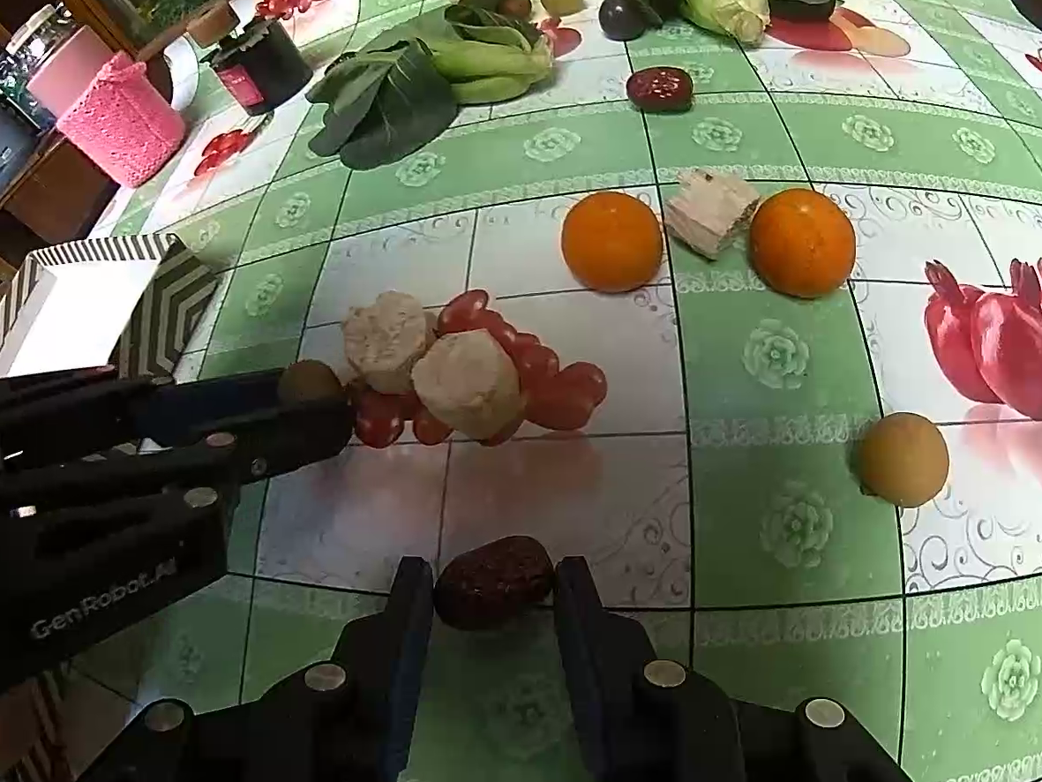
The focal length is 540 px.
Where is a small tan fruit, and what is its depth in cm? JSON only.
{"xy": [903, 461], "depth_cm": 10.0}
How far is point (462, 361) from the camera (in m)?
0.149
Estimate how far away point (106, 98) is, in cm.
27.2
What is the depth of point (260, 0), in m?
0.342
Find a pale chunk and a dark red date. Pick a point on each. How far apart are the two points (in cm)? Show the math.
Pale chunk: pixel (709, 211), depth ≈ 13.8 cm
Dark red date: pixel (495, 582), depth ≈ 11.7 cm
Gap across the image ≈ 11.5 cm
Depth gap = 13.8 − 11.7 = 2.1 cm
Straight-line distance = √(gap across the image² + depth gap²) = √(11.5² + 2.1²) = 11.7 cm
